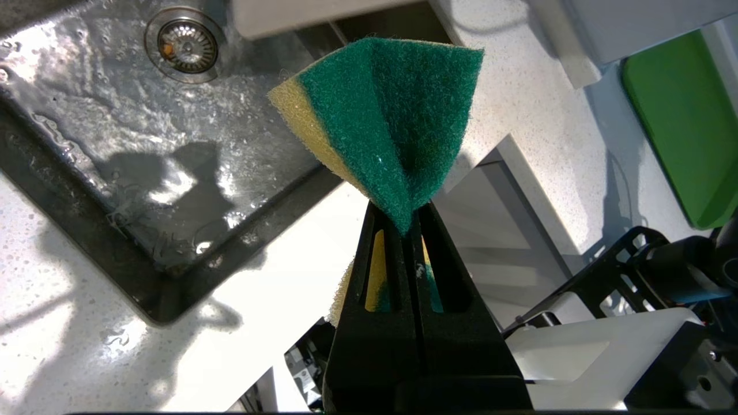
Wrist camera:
Q: Depth comparison between the spot at x=553, y=48 and the spot at x=161, y=170: which is farther?
A: the spot at x=553, y=48
Q: What's the depth to the spot at x=668, y=153? Use inches. No need to be exact.
A: 27 inches
Q: please estimate depth for the spot at x=580, y=329
Use inches. No need to be exact.
A: 15 inches
Q: Is the spot at x=541, y=131 farther from the camera than the spot at x=192, y=359? (yes/no)
A: yes
